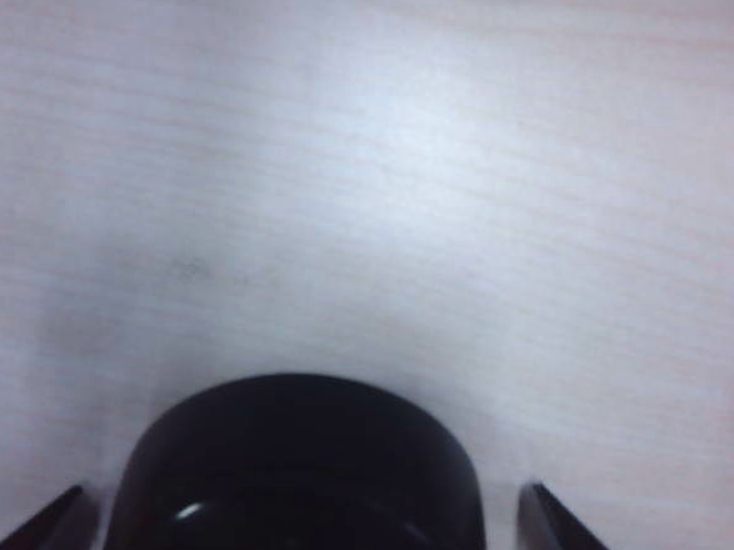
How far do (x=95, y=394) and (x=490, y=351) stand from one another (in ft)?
0.234

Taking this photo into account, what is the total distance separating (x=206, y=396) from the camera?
0.300 ft

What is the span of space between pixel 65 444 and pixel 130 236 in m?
0.039

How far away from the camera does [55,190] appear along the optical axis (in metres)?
0.101

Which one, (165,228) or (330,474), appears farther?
(165,228)

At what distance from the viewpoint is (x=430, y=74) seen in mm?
99

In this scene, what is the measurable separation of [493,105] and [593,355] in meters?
0.047

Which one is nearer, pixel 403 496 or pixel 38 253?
pixel 403 496

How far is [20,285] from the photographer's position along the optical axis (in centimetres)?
10.2

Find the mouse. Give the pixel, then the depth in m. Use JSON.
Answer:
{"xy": [290, 478], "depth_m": 0.073}

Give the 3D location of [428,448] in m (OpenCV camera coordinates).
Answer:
(0.009, 0.027, 0.088)

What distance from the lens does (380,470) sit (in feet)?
0.256

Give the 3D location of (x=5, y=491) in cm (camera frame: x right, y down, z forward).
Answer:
(-6.6, 4.0, 10.3)

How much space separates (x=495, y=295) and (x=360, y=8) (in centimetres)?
5.5

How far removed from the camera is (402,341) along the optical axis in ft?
0.333

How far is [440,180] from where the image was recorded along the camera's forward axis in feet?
0.329

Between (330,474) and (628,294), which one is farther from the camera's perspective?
(628,294)

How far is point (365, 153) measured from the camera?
100mm
